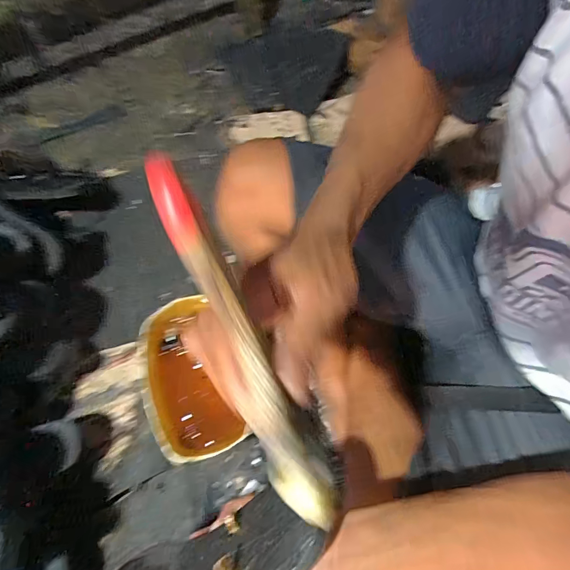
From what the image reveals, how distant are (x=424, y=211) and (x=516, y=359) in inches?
7.20

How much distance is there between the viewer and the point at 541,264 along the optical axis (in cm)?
26.4

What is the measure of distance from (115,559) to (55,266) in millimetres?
412

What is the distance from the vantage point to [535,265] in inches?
10.64

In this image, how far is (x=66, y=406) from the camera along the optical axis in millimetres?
536

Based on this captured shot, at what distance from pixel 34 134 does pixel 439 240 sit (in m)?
0.77

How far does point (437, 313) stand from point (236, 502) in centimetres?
29.3

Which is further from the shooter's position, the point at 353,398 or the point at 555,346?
the point at 353,398

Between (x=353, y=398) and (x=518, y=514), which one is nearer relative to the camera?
(x=518, y=514)

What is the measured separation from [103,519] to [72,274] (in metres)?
0.35

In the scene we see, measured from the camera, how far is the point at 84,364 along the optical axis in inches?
22.06

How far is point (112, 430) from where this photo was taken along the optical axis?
546mm

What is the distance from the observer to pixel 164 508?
0.51 meters

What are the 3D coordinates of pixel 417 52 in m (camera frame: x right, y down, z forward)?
(0.095, -0.166, 0.263)

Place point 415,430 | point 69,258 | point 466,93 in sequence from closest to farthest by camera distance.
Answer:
point 466,93 → point 415,430 → point 69,258

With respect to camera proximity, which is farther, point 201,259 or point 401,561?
point 401,561

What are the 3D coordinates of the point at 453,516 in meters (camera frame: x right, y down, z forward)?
(0.122, 0.167, 0.265)

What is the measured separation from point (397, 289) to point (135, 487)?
446mm

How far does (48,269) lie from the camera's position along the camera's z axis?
551 mm

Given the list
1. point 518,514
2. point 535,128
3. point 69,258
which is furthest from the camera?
point 69,258

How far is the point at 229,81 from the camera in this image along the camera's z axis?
65.5 centimetres

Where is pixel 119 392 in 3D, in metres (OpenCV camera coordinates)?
(-0.253, 0.164, 0.560)

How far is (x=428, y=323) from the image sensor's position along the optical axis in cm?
43.4
